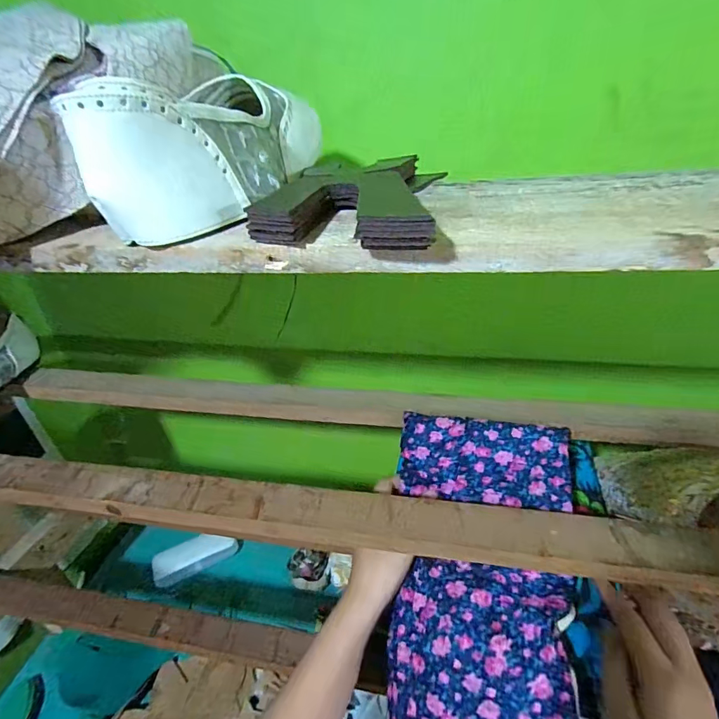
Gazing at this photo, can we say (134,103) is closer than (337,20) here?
Yes

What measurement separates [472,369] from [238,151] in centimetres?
70.4

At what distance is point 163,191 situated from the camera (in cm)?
23.3

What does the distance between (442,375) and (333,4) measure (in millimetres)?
627

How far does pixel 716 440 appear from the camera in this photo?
404 mm

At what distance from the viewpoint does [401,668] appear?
33.1 cm

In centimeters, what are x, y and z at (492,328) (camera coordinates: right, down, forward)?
(26.6, -6.1, 86.5)

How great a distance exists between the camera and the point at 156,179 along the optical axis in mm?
229

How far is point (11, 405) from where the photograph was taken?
2.157 ft

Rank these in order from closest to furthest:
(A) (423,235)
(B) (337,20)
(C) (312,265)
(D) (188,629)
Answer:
(A) (423,235)
(C) (312,265)
(B) (337,20)
(D) (188,629)

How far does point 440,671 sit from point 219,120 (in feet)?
1.271

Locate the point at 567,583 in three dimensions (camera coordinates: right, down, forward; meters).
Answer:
(0.157, 0.170, 0.329)

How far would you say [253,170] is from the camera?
27.2cm

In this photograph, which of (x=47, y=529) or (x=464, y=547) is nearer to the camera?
(x=464, y=547)

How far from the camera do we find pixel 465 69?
0.462 m

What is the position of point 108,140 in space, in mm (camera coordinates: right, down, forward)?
(-121, -106, 209)

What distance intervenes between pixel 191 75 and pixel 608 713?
1.740ft

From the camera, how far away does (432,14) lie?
444 mm

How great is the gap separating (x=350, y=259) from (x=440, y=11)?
0.382 m

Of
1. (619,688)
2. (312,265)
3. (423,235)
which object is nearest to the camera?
(423,235)

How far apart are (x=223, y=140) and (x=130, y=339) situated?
758mm

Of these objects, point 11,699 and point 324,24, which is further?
point 11,699

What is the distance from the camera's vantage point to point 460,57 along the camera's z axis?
1.500ft
